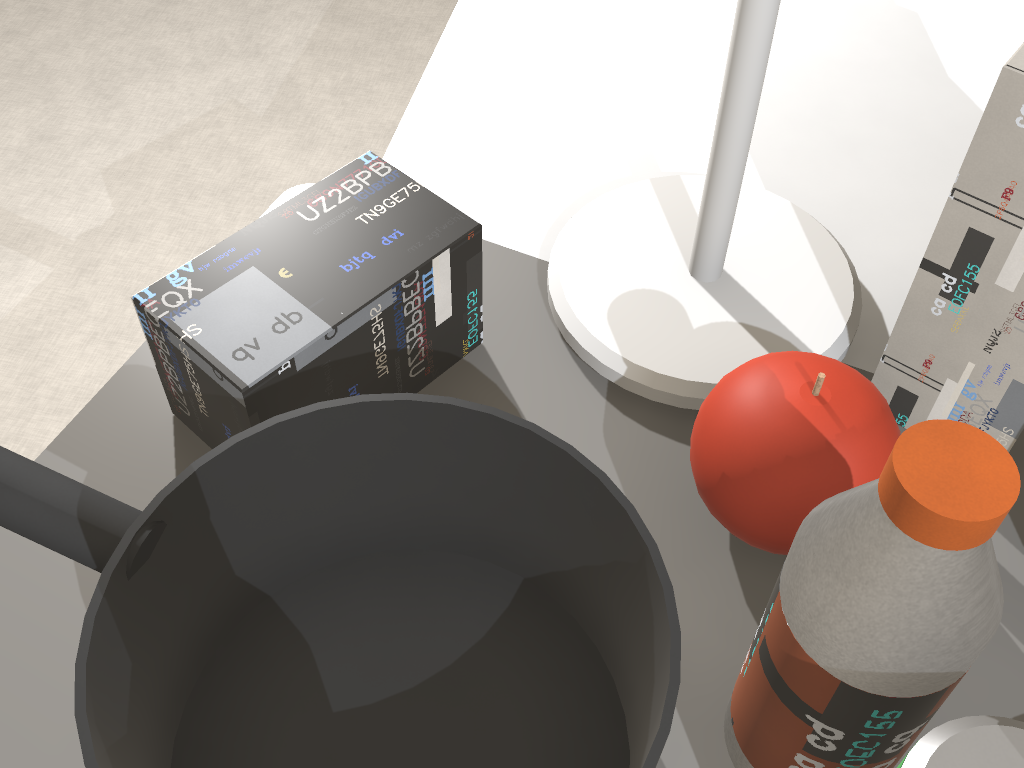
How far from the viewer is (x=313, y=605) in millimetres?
420

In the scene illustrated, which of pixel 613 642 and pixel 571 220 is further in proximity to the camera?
pixel 571 220

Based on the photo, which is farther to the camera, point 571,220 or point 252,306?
point 571,220

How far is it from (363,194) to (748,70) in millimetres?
163

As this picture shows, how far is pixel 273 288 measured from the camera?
42.8cm

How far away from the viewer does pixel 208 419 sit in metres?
0.45

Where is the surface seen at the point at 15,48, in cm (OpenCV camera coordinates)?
(-83.0, -56.1, 185.2)

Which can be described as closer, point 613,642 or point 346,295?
point 613,642

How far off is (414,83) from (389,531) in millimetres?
1491

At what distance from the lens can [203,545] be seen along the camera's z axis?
37.1 centimetres

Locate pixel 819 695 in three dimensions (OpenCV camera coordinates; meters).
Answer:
(0.087, 0.088, 0.314)

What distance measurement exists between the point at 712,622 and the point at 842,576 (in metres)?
0.14

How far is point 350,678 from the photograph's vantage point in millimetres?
401

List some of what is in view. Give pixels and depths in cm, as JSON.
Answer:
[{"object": "bottle", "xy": [878, 608], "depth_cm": 28.3}]

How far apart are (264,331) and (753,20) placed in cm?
21.6

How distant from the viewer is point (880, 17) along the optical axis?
2.256 ft

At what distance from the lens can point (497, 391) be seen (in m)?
0.49

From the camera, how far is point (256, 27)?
6.240ft
